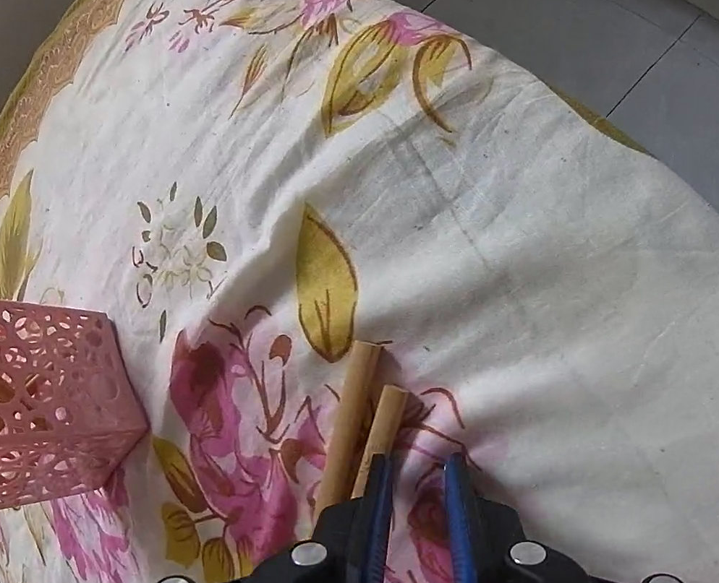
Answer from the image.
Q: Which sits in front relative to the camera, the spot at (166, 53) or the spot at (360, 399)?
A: The spot at (360, 399)
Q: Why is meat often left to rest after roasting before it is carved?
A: Resting helps the meat hold on to its juices when it is cut.
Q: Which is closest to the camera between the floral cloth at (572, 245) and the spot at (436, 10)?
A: The floral cloth at (572, 245)
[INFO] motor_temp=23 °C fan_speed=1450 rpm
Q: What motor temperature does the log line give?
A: The log line gives a motor temperature of 23 °C.
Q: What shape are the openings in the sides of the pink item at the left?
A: Mostly round
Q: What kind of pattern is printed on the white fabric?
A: Flowers and leaves
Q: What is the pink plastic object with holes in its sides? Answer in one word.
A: Basket
